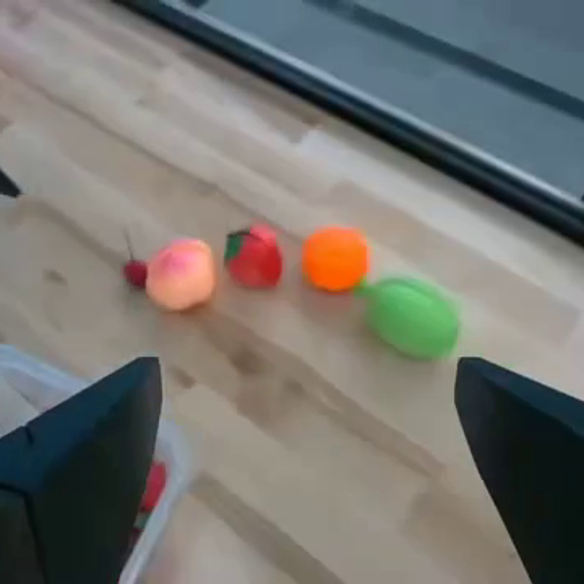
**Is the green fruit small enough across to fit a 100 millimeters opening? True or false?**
true

